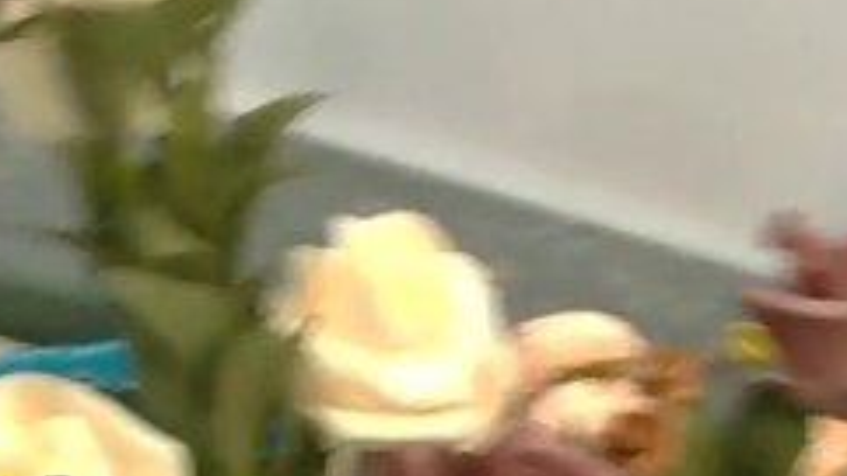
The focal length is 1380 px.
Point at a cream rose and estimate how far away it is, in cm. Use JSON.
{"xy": [397, 316], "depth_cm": 24.8}
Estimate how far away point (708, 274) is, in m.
0.879
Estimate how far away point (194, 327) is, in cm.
24.2
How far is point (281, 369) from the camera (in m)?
0.246
